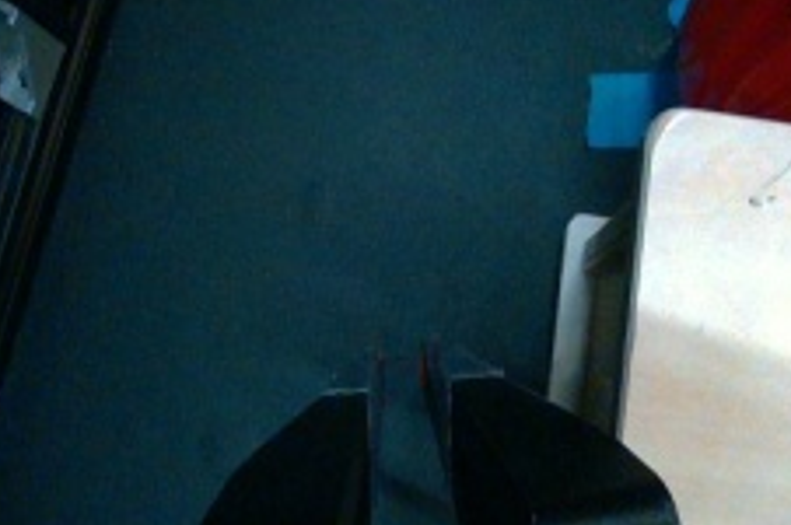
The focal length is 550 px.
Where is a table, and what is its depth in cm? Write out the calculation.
Location: (330, 110)
Edges: (59, 213), (544, 363)
Span in pixels = sqrt((544 - 59)^2 + (363 - 213)^2) = 508 px
Actual span ≈ 23.1 cm
Distance from the camera = focal length * actual span / span in pixels = 550 * 23.1 / 508 = 25.0 cm
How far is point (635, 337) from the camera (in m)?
0.129
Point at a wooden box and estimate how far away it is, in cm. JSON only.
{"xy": [747, 355], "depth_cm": 12.6}
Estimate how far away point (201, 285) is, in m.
0.250
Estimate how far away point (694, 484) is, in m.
0.126
